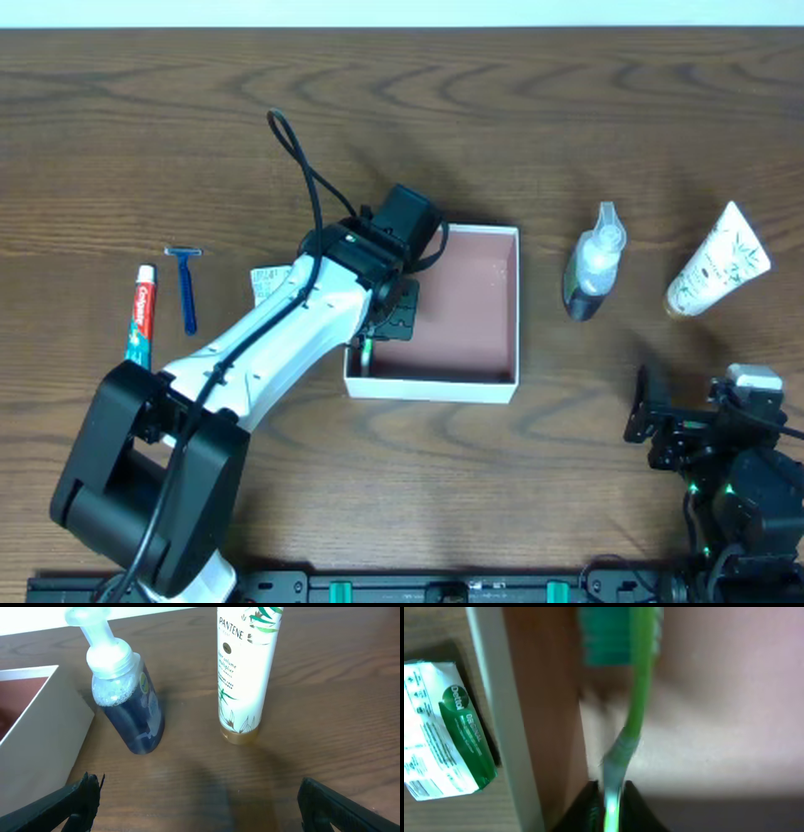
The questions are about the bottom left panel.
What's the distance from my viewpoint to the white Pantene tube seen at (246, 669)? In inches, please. 6 inches
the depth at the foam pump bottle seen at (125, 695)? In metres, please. 0.19 metres
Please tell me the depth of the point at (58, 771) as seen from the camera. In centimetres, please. 24 centimetres
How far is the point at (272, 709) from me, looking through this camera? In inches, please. 11 inches
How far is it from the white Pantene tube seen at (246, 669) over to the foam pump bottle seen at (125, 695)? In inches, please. 4 inches
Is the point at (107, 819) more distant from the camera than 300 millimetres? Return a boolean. false
